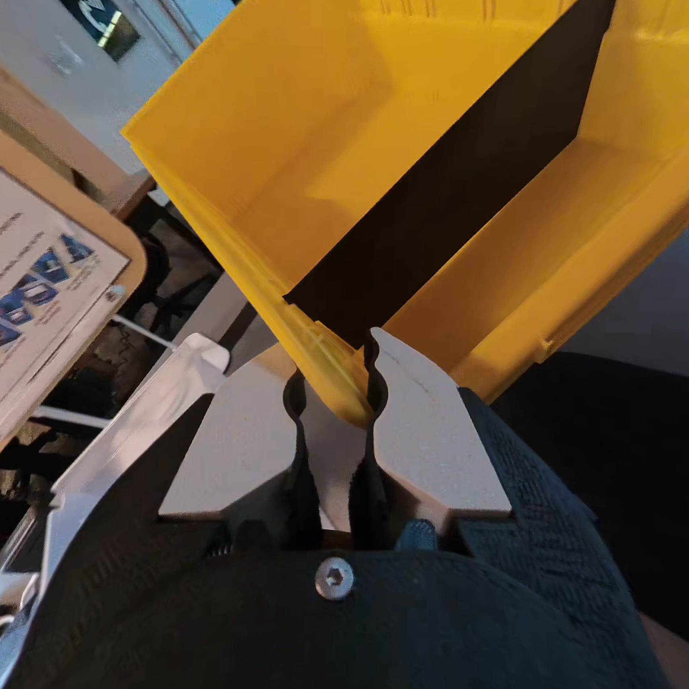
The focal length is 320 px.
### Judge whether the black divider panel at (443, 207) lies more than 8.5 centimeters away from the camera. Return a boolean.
true

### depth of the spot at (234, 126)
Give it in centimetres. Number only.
26.2

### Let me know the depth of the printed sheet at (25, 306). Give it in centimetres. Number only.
33.7

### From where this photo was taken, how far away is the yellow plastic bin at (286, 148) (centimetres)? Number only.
28.9

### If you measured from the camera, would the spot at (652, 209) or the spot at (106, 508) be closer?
spot at (106, 508)

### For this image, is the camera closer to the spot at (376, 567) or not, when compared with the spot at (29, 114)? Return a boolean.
true

